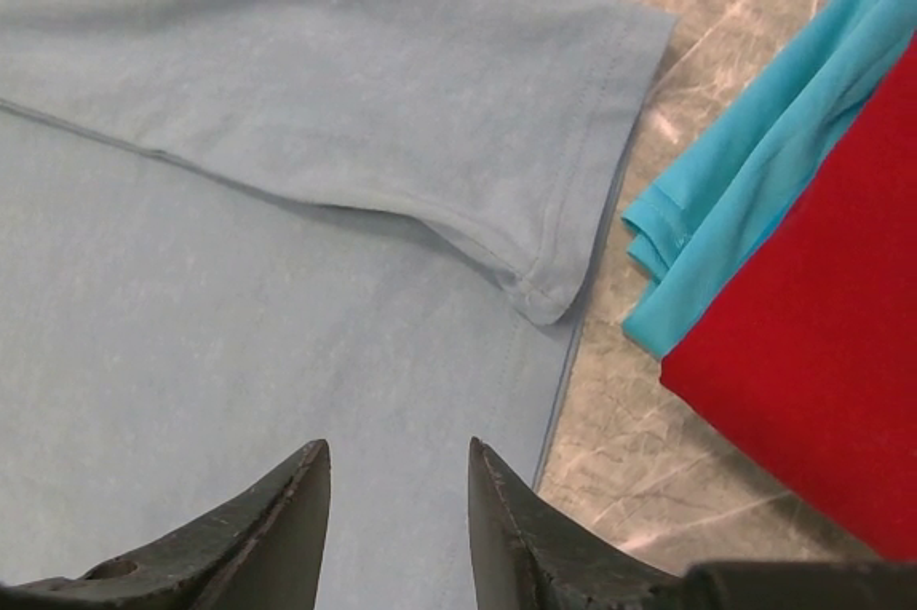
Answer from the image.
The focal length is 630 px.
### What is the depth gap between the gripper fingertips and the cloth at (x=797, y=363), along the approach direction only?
45 mm.

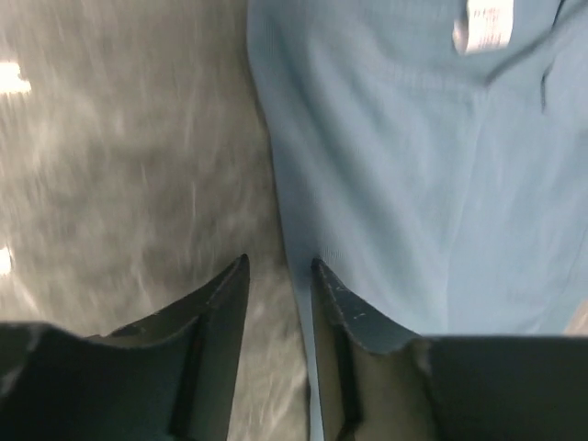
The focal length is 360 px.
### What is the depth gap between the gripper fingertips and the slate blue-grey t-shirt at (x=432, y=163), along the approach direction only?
61 mm.

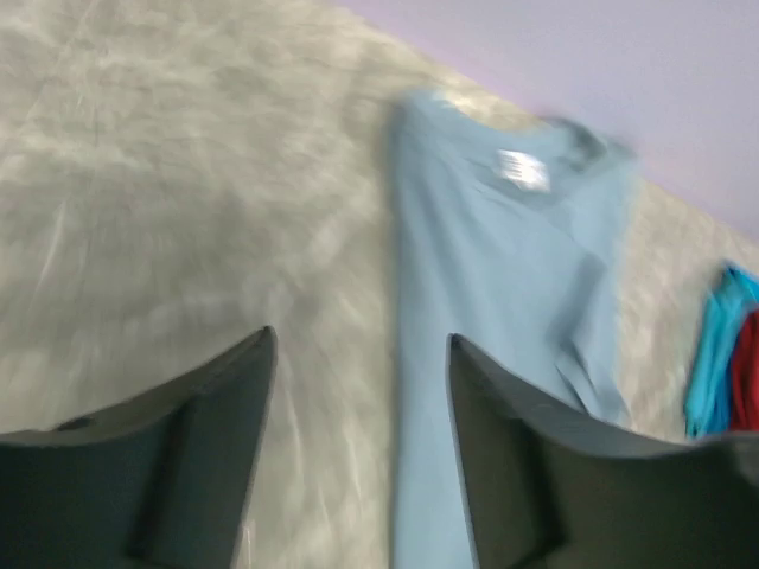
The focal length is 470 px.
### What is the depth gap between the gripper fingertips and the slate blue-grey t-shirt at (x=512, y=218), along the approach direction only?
176 mm.

